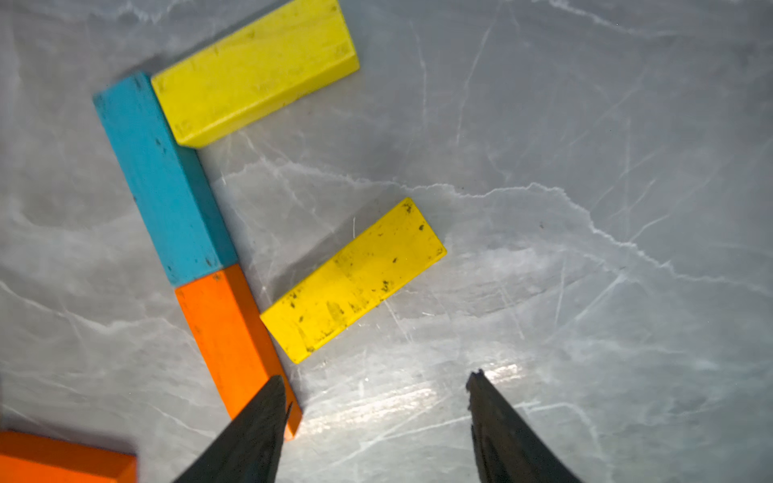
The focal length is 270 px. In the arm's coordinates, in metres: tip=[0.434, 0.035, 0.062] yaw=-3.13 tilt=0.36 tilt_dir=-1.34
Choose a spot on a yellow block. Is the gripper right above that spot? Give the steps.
Yellow block: at (291, 52)
Where the gripper would land: (387, 326)
Gap right in the image ≈ -0.041 m
Gap up in the image ≈ 0.120 m
Image right, in the arm's axes = (cos(yaw), sin(yaw)) = (cos(-3.13), sin(-3.13)) = (-1.000, -0.012)
Image up, in the arm's axes = (-sin(yaw), cos(yaw)) = (0.012, -1.000)
Move = gap right × image right + gap up × image up = -0.041 × (-1.000, -0.012) + 0.120 × (0.012, -1.000) = (0.042, -0.120) m
New position = tip + move = (0.434, 0.035) + (0.042, -0.120) = (0.476, -0.085) m
Length of the move = √(0.042² + (-0.120)²) = 0.127 m
Lined up (within 0.02 m)? 0.127 ≥ 0.02, so no
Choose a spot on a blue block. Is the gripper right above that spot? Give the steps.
Blue block: at (162, 166)
Where the gripper would land: (387, 326)
Gap right in the image ≈ -0.104 m
Gap up in the image ≈ 0.076 m
Image right, in the arm's axes = (cos(yaw), sin(yaw)) = (cos(-3.13), sin(-3.13)) = (-1.000, -0.012)
Image up, in the arm's axes = (-sin(yaw), cos(yaw)) = (0.012, -1.000)
Move = gap right × image right + gap up × image up = -0.104 × (-1.000, -0.012) + 0.076 × (0.012, -1.000) = (0.105, -0.075) m
New position = tip + move = (0.434, 0.035) + (0.105, -0.075) = (0.539, -0.040) m
Length of the move = √(0.105² + (-0.075)²) = 0.129 m
Lined up (within 0.02 m)? 0.129 ≥ 0.02, so no
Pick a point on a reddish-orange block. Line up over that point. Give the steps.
Reddish-orange block: at (218, 306)
Where the gripper would land: (387, 326)
Gap right in the image ≈ -0.083 m
Gap up in the image ≈ 0.014 m
Image right, in the arm's axes = (cos(yaw), sin(yaw)) = (cos(-3.13), sin(-3.13)) = (-1.000, -0.012)
Image up, in the arm's axes = (-sin(yaw), cos(yaw)) = (0.012, -1.000)
Move = gap right × image right + gap up × image up = -0.083 × (-1.000, -0.012) + 0.014 × (0.012, -1.000) = (0.083, -0.013) m
New position = tip + move = (0.434, 0.035) + (0.083, -0.013) = (0.517, 0.022) m
Length of the move = √(0.083² + (-0.013)²) = 0.084 m
Already lined up (within 0.02 m)? 0.084 ≥ 0.02, so no
